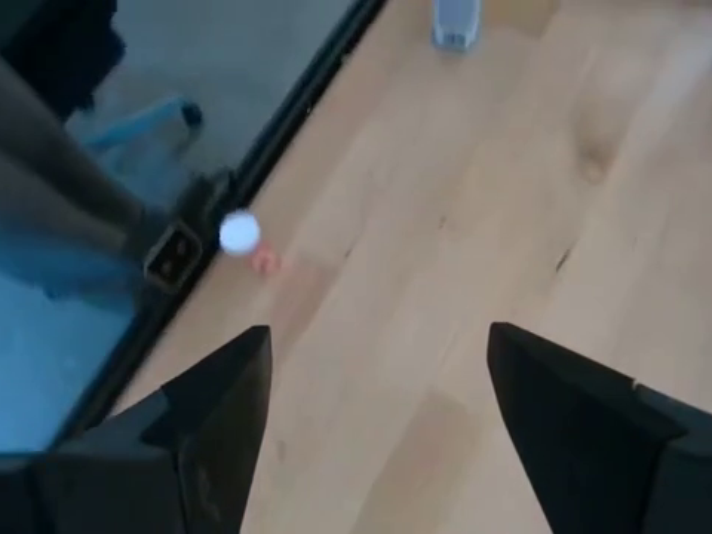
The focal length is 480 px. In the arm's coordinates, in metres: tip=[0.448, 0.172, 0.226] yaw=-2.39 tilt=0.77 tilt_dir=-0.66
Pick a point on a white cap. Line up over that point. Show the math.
White cap: at (242, 238)
Where the gripper would land: (408, 423)
Offset right in the image ≈ -0.101 m
Offset up in the image ≈ 0.113 m
Image right, in the arm's axes = (cos(yaw), sin(yaw)) = (cos(-2.39), sin(-2.39)) = (-0.731, -0.683)
Image up, in the arm's axes = (-sin(yaw), cos(yaw)) = (0.683, -0.731)
Move = offset right × image right + offset up × image up = -0.101 × (-0.731, -0.683) + 0.113 × (0.683, -0.731) = (0.151, -0.014) m
New position = tip + move = (0.448, 0.172) + (0.151, -0.014) = (0.599, 0.158) m
Length of the move = √(0.151² + (-0.014)²) = 0.152 m
Lined up to begin with (within 0.02 m)? 0.152 ≥ 0.02, so no
